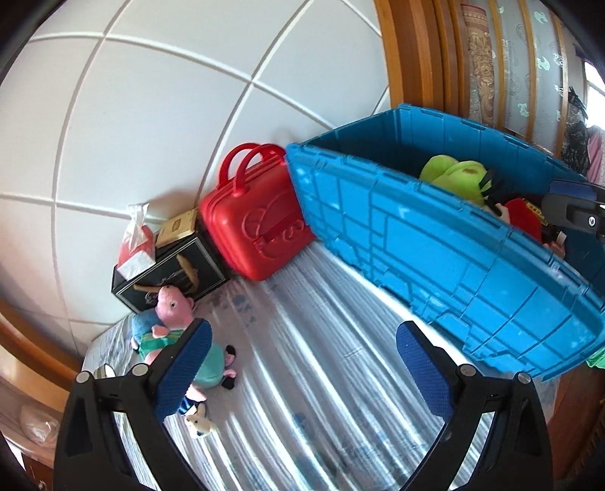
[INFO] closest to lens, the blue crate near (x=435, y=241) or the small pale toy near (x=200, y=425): blue crate
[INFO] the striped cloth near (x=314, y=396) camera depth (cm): 37.0
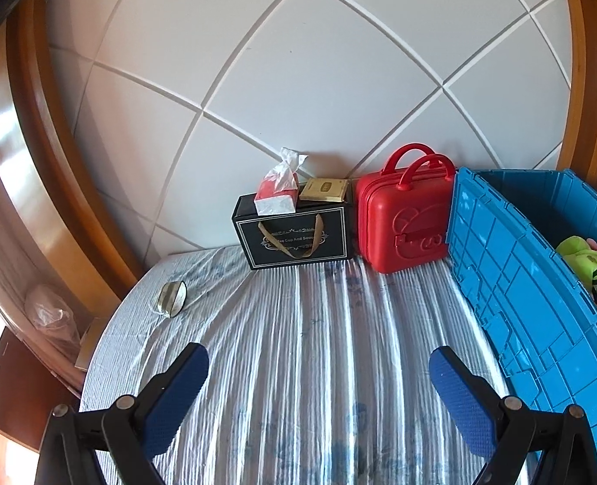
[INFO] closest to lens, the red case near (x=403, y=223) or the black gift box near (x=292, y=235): red case
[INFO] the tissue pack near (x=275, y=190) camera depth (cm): 58.3
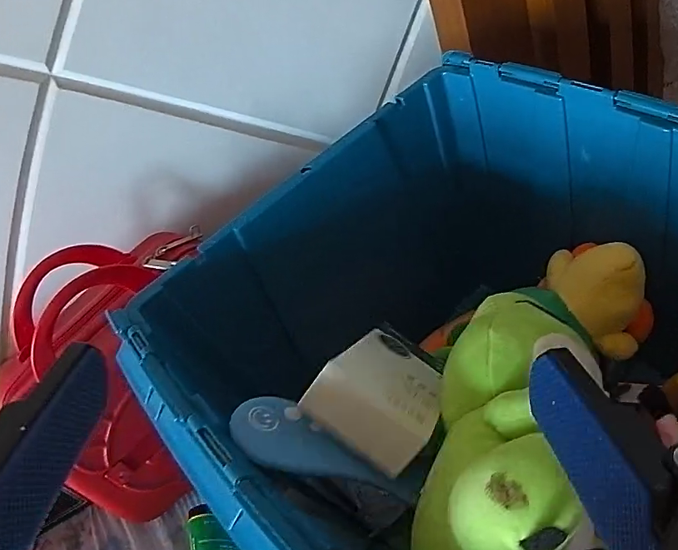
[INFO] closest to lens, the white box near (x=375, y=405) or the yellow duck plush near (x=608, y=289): white box
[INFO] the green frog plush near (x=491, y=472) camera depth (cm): 20.8
